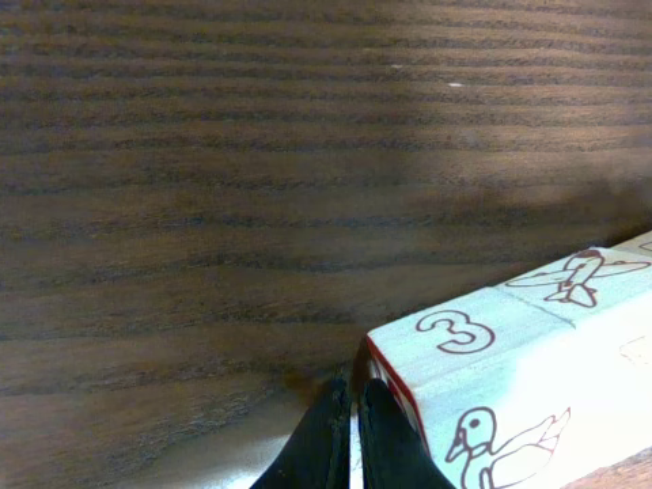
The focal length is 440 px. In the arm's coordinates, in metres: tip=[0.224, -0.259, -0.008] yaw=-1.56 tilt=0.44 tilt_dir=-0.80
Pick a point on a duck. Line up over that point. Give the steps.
Duck: pixel (505, 463)
Going straight down, the gripper lands at: (350, 396)
Offset right in the picture ≈ 0.020 m
Offset up in the picture ≈ -0.002 m
Picture right, in the arm's axes = (cos(yaw), sin(yaw)) = (cos(-1.56), sin(-1.56)) = (0.011, -1.000)
Picture up, in the arm's axes = (-sin(yaw), cos(yaw)) = (1.000, 0.011)
Move = offset right · picture right + offset up · picture up = 0.020 · (0.011, -1.000) + (-0.002) · (1.000, 0.011) = (-0.002, -0.020) m
New position = tip + move = (0.224, -0.259) + (-0.002, -0.020) = (0.222, -0.279) m
Distance to move = √((-0.002)² + (-0.020)²) = 0.02010 m
Lined up before moving (within 0.02 m)? 0.02010 ≥ 0.02, so no
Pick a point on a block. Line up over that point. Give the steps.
Block: pixel (530, 398)
Going straight down, the gripper lands at: (350, 396)
Offset right in the picture ≈ 0.024 m
Offset up in the picture ≈ 0.010 m
Picture right, in the arm's axes = (cos(yaw), sin(yaw)) = (cos(-1.56), sin(-1.56)) = (0.011, -1.000)
Picture up, in the arm's axes = (-sin(yaw), cos(yaw)) = (1.000, 0.011)
Move = offset right · picture right + offset up · picture up = 0.024 · (0.011, -1.000) + 0.010 · (1.000, 0.011) = (0.010, -0.024) m
New position = tip + move = (0.224, -0.259) + (0.010, -0.024) = (0.234, -0.283) m
Distance to move = √(0.010² + (-0.024)²) = 0.026 m
Lined up before moving (within 0.02 m)? 0.026 ≥ 0.02, so no
